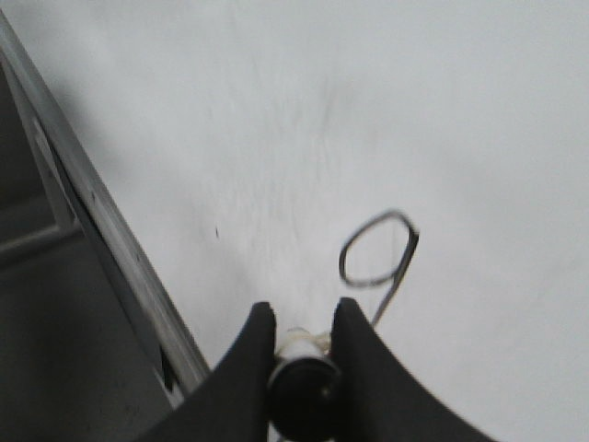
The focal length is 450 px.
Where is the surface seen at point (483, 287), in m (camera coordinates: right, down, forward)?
(0.083, 0.034, 0.204)

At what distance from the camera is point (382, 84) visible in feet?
0.786

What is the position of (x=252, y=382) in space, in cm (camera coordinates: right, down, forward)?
(-0.8, 2.9, 7.6)

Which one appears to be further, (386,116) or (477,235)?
(386,116)

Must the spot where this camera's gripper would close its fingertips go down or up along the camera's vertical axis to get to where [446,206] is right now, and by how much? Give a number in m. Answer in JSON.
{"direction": "up", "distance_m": 0.034}

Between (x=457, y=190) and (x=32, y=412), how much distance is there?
1162mm

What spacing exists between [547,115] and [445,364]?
0.120 meters

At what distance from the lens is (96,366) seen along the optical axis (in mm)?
1115

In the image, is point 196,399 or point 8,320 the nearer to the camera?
point 196,399

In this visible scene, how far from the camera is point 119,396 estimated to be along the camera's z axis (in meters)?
1.084

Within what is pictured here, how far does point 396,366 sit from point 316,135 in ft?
0.618

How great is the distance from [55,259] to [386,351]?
53.54 inches

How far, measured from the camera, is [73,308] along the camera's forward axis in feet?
3.908

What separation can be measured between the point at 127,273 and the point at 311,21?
0.648 ft

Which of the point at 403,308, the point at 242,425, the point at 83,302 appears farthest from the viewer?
the point at 83,302

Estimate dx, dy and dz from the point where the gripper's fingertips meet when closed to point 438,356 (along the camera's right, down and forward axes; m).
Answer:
(0.064, 0.035, 0.091)

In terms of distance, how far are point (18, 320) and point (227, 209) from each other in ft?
3.740

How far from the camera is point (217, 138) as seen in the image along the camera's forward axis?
0.931ft

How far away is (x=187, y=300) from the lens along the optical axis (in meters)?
0.278

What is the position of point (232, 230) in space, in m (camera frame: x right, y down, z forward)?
(-0.039, 0.012, 0.270)

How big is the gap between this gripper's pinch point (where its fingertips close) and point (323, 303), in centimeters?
12.1

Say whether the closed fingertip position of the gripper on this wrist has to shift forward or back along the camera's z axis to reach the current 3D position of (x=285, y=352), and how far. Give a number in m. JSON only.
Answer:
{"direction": "back", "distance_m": 0.025}

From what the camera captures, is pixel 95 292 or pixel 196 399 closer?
pixel 196 399

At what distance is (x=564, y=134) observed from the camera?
198 millimetres

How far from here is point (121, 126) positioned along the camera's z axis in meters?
0.326

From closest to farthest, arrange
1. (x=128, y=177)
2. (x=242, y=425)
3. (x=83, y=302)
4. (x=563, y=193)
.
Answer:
(x=242, y=425)
(x=563, y=193)
(x=128, y=177)
(x=83, y=302)

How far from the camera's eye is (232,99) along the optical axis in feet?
0.927
